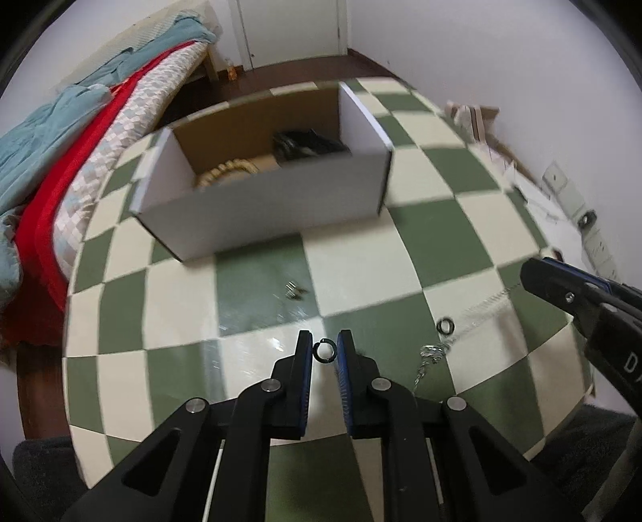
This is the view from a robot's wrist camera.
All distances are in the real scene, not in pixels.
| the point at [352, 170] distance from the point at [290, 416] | 14.0 centimetres |
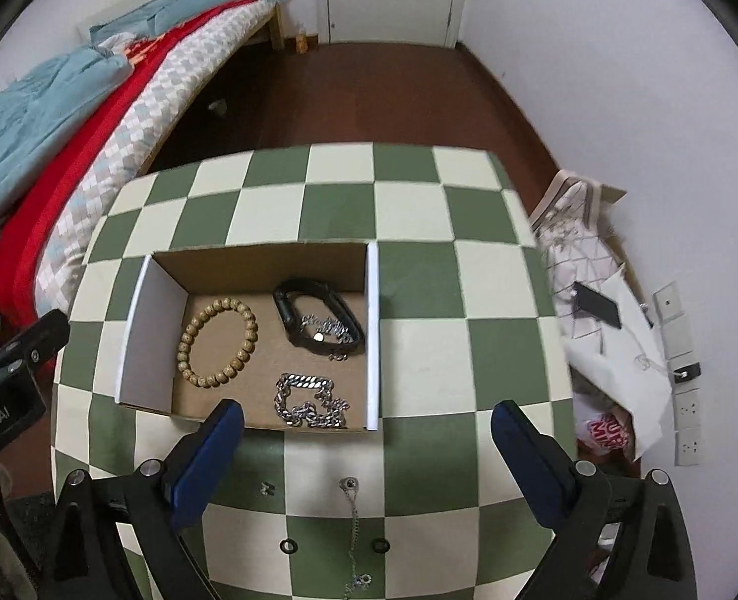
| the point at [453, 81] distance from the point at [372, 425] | 176.5 centimetres |
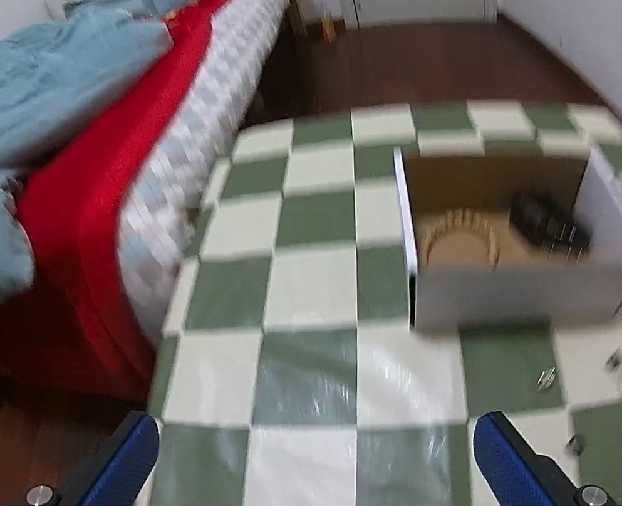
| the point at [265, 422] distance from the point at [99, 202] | 32.3 centimetres |
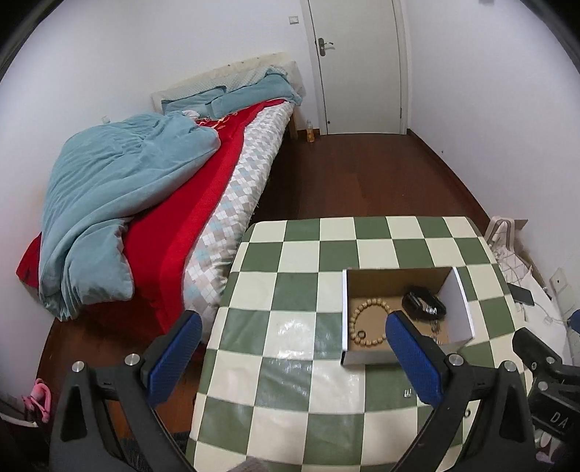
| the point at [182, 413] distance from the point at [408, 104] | 285.7 centimetres |
